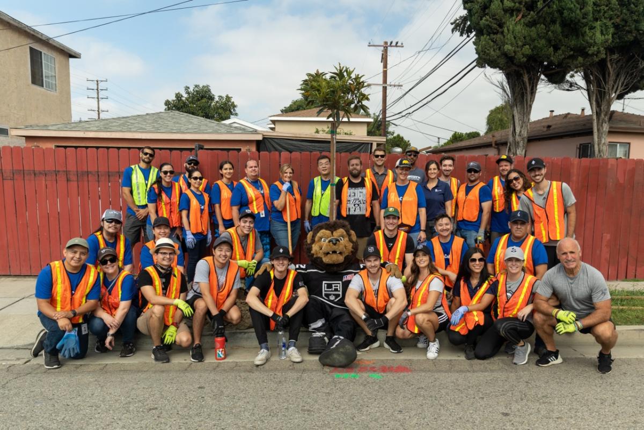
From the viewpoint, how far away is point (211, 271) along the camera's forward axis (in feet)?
15.1

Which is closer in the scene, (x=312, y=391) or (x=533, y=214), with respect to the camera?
(x=312, y=391)

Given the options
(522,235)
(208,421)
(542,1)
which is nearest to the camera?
(208,421)

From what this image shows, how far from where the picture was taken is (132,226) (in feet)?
19.7

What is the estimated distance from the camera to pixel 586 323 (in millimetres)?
3941

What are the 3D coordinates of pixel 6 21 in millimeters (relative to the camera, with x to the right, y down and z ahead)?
(-10351, -6352, 13711)

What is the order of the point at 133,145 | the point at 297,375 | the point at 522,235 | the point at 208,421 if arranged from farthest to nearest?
the point at 133,145, the point at 522,235, the point at 297,375, the point at 208,421

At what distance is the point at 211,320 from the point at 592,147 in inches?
601

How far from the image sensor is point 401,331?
4.54 metres

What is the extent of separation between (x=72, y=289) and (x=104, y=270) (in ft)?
1.16

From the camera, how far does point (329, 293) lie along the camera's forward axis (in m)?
4.84

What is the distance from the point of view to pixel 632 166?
23.5ft

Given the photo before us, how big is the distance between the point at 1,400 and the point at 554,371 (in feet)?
15.9

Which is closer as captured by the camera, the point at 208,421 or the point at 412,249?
the point at 208,421

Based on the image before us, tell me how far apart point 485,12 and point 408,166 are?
1022 centimetres

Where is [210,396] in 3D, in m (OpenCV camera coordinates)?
(-0.92, 1.50, 3.46)

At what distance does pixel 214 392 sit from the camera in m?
3.55

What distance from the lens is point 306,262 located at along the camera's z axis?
7.15 m

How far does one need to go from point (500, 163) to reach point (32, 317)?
6.61 m

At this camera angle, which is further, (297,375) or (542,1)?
(542,1)

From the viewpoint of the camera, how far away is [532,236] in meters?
4.72

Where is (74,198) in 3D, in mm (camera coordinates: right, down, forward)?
(-4066, -269, 6855)

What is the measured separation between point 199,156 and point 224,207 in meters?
1.43
